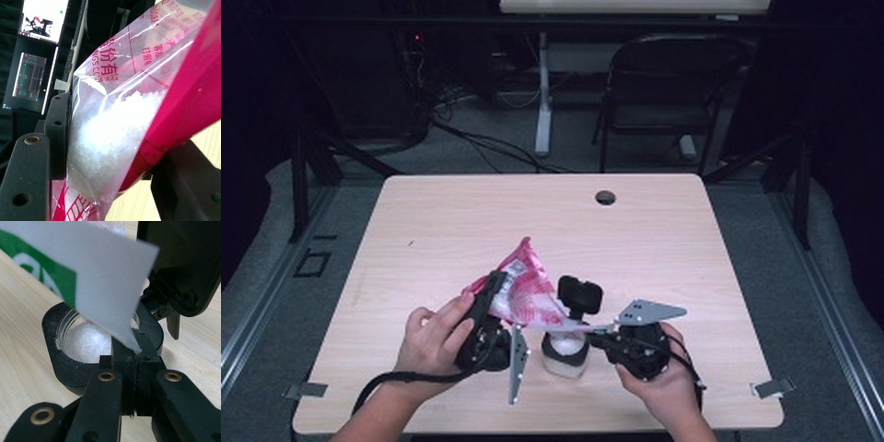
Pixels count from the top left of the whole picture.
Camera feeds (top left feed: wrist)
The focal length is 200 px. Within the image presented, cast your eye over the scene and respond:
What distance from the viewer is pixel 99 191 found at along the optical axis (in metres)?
0.071

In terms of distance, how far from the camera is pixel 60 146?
0.080 meters

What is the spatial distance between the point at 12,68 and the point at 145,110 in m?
1.760

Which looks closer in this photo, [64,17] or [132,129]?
[132,129]

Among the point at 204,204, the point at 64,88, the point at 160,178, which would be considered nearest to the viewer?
the point at 204,204

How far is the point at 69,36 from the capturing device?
1685 millimetres

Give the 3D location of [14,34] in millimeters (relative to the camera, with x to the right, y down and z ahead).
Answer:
(-951, -755, 1856)

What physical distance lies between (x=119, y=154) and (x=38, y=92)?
1702mm

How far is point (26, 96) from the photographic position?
63.89 inches

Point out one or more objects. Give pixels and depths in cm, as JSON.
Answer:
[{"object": "bag", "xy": [124, 121], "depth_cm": 6.6}]

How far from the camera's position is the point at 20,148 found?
6.6 centimetres

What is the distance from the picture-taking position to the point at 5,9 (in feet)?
5.915

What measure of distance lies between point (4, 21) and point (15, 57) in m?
0.550

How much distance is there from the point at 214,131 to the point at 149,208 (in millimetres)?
193

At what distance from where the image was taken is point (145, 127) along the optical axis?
0.062 metres

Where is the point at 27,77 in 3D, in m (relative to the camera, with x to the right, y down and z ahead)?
(-0.704, -0.285, 1.606)

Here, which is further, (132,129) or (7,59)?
(7,59)

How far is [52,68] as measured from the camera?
164.8 centimetres
